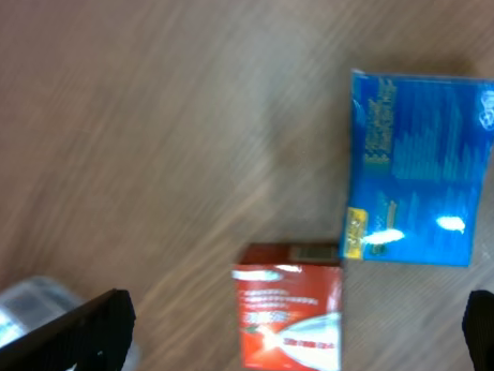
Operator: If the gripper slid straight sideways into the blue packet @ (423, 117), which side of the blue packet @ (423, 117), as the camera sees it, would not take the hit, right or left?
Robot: Right
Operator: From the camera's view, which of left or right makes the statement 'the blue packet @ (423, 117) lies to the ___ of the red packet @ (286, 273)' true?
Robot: Right
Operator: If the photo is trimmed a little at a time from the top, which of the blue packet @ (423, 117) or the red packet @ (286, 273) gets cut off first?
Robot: The blue packet
